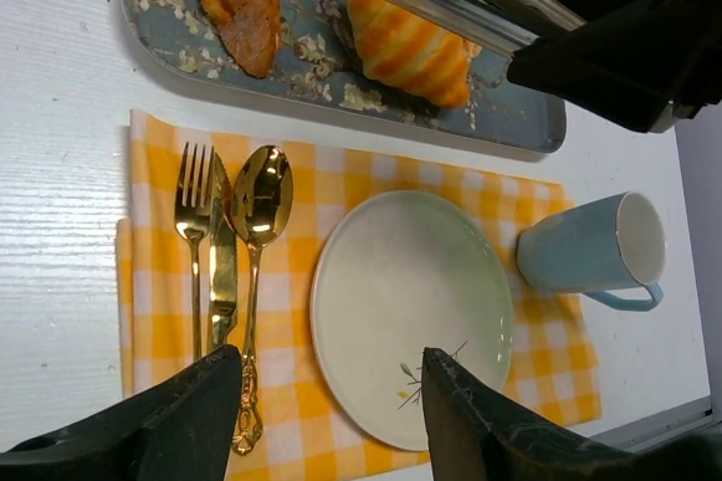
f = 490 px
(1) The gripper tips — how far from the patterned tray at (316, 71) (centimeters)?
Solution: 30.5 cm.
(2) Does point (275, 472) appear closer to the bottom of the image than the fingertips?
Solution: Yes.
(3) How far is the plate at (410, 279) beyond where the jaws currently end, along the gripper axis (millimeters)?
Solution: 191 mm.
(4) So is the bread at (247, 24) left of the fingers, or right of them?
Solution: Left.
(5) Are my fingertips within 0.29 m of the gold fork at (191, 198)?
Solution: Yes.
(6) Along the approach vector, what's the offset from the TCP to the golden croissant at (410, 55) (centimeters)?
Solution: 29.3 cm.
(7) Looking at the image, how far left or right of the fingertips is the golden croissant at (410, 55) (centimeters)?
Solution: Right by 5.1 cm.
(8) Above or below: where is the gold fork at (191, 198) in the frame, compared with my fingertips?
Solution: Above.
